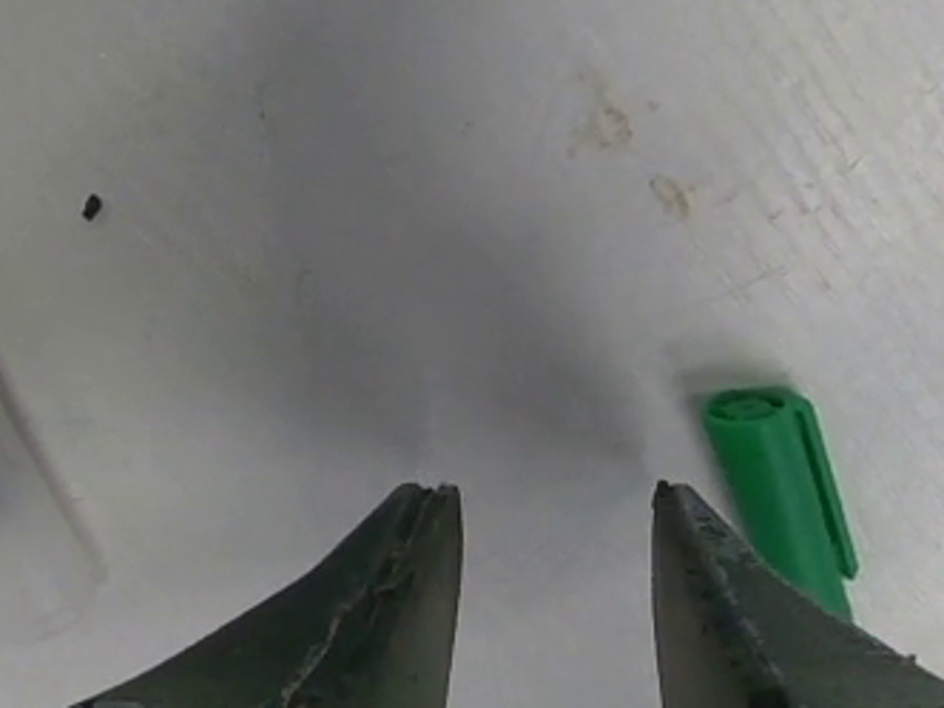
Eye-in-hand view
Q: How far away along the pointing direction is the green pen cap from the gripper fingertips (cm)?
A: 0.7
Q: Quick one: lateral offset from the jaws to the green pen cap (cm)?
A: 2.8 to the right
